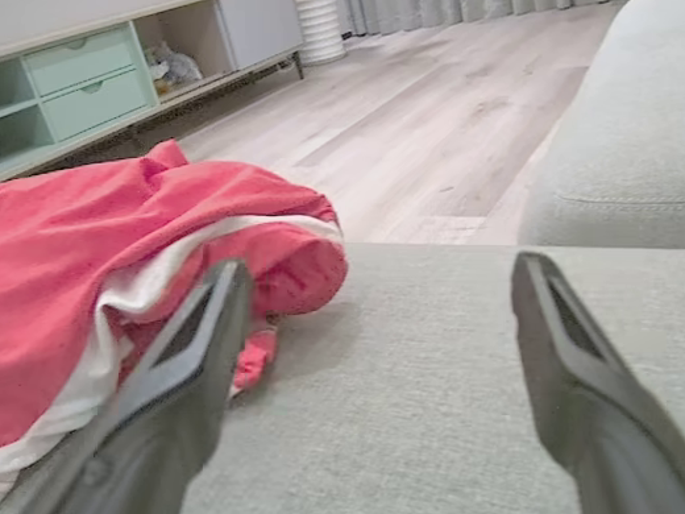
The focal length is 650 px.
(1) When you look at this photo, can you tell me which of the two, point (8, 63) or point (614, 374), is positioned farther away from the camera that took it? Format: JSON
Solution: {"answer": "point (8, 63)"}
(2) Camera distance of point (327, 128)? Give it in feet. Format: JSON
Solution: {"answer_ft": 7.3}
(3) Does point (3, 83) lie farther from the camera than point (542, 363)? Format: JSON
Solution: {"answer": true}
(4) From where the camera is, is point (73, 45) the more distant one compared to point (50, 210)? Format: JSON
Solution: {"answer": true}
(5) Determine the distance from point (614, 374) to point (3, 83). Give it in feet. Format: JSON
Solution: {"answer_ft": 7.7}
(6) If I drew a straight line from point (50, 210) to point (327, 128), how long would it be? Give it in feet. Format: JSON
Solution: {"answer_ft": 6.3}
